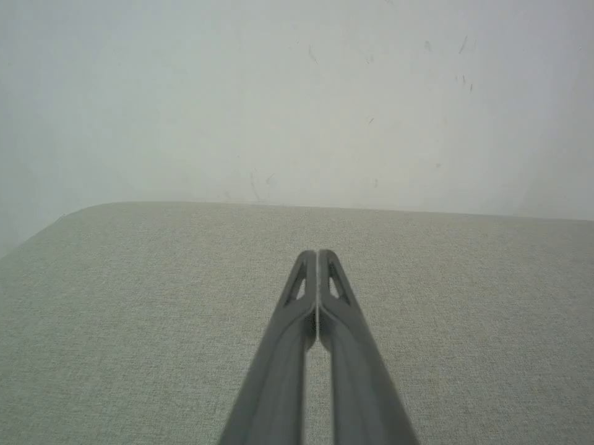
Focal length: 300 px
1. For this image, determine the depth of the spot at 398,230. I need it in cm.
43 centimetres
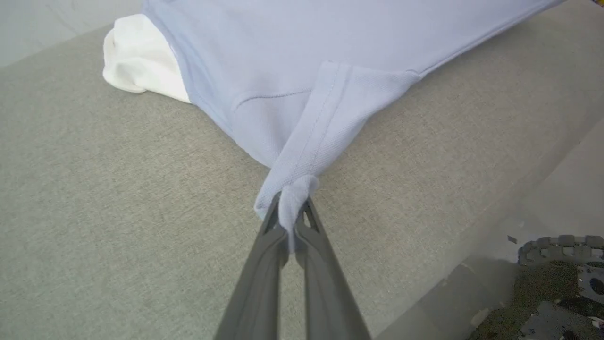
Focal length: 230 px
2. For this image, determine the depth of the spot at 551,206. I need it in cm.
52 centimetres
